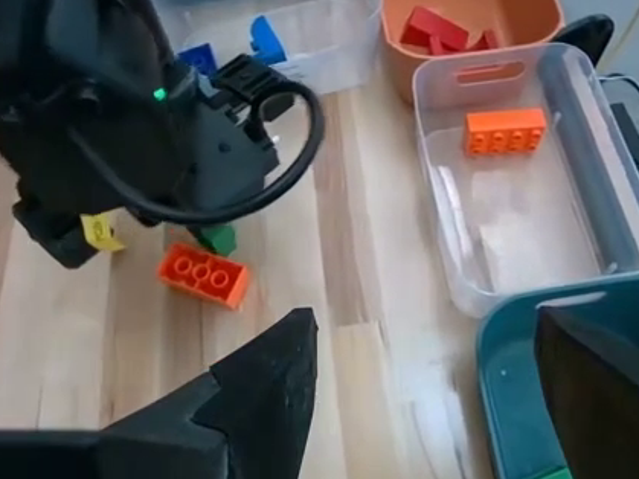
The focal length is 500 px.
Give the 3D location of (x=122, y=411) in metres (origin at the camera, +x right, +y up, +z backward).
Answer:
(-0.143, -0.126, -0.378)

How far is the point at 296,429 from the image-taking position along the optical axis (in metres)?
0.091

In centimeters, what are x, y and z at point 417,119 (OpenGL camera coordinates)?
(7.8, 9.4, -38.6)

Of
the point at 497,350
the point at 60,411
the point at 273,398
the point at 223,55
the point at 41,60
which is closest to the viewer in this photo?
the point at 273,398

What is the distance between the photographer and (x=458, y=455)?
0.335 metres

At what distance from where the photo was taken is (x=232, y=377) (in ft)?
0.247

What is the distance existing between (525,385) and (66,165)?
1.035ft

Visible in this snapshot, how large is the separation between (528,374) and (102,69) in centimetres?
32.3

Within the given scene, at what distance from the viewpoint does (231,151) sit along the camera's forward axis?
27.9 centimetres

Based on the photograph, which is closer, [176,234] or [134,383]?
[134,383]

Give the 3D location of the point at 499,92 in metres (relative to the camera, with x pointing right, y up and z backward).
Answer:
(0.157, 0.128, -0.418)

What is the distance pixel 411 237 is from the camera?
0.409 metres

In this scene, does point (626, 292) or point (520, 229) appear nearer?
point (626, 292)

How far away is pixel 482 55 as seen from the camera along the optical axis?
38.2cm

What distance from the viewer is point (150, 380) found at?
38.5 cm

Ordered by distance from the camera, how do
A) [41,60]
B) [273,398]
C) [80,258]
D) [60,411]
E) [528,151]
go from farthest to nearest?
[528,151], [60,411], [80,258], [41,60], [273,398]

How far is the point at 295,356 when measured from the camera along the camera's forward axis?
88mm

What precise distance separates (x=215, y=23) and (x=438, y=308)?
1.230 ft

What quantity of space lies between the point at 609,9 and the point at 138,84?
191.9 centimetres

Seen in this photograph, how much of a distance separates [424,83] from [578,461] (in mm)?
358

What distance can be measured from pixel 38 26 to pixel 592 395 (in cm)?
20.3

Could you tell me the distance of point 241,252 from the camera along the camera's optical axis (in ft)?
1.380

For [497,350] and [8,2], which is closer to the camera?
[8,2]
